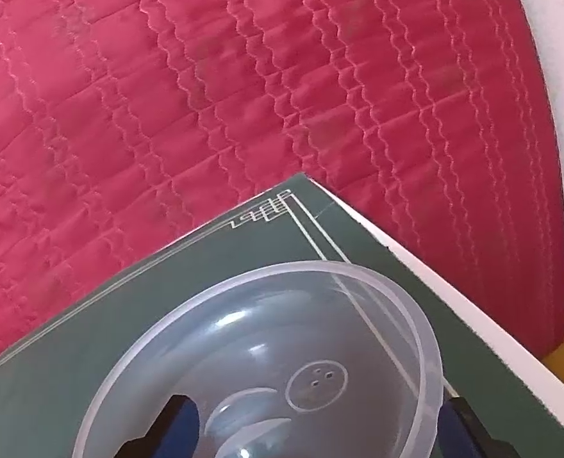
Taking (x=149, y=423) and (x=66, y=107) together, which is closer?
(x=149, y=423)

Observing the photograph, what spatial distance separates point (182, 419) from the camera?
9.4 cm

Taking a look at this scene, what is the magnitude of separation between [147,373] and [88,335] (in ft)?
0.671

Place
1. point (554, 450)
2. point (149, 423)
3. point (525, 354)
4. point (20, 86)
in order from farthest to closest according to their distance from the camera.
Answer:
point (20, 86)
point (149, 423)
point (525, 354)
point (554, 450)

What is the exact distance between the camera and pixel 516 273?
0.695 m

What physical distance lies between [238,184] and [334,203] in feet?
0.598

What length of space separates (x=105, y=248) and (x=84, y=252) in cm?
3.4

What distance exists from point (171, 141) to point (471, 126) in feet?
1.510

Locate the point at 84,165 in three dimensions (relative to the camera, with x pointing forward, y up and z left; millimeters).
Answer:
(496, 97, 273)

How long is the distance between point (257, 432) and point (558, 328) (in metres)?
0.941

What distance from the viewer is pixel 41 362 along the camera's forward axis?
419 millimetres

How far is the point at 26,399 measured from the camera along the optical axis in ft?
1.169

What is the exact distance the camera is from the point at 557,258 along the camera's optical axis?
720 mm

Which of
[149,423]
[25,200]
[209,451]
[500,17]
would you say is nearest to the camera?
[209,451]

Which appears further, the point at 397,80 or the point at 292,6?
the point at 397,80

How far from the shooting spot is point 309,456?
17.2cm

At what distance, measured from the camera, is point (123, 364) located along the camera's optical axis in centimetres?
25.7

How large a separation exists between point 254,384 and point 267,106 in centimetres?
39.5

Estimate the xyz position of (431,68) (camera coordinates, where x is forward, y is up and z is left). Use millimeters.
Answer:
(542, 256, -220)

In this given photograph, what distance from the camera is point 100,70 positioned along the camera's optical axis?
459mm

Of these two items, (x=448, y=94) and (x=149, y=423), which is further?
(x=448, y=94)

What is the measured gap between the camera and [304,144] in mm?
549

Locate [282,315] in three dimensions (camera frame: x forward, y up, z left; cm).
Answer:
(26.7, -5.9, 0.0)
